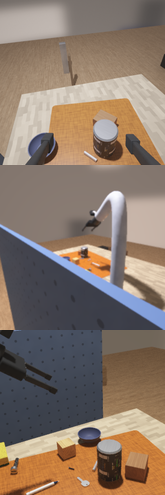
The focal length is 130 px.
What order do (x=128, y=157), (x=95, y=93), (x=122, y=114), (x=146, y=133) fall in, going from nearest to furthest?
(x=128, y=157) < (x=146, y=133) < (x=122, y=114) < (x=95, y=93)

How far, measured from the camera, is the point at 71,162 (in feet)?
1.319

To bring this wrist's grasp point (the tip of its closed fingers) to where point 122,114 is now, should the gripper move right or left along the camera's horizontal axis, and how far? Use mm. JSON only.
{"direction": "right", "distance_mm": 164}

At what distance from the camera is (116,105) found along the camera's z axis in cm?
58.6

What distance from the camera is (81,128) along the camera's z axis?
0.497 m

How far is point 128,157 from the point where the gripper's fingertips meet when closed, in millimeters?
345

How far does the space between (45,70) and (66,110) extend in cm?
218.7

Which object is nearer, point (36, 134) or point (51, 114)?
point (36, 134)

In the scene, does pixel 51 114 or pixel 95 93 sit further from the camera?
pixel 95 93

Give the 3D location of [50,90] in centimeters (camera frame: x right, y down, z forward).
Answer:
(-18.0, 4.2, 70.7)

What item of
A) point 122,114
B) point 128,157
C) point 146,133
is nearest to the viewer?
point 128,157

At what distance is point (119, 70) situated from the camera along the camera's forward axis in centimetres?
246.4

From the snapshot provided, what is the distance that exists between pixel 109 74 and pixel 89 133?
6.516ft

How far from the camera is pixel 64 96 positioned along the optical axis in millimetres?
656

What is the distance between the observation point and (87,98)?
0.638m

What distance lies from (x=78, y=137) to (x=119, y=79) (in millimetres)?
430

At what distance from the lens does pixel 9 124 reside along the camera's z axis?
157.7cm

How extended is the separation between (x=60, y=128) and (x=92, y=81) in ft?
5.716

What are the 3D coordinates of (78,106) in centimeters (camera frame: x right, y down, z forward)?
(-1.7, 11.2, 59.4)

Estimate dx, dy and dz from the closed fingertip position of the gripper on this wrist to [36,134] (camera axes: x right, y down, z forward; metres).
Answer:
(-0.186, 0.137, 0.345)

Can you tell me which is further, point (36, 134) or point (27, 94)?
point (27, 94)

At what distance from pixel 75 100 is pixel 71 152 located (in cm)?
24.7

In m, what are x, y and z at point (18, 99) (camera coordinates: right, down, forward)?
(-0.998, 0.259, 1.952)

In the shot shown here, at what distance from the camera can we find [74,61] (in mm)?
2892

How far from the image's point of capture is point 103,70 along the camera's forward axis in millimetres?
2505

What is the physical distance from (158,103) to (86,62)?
228.3cm
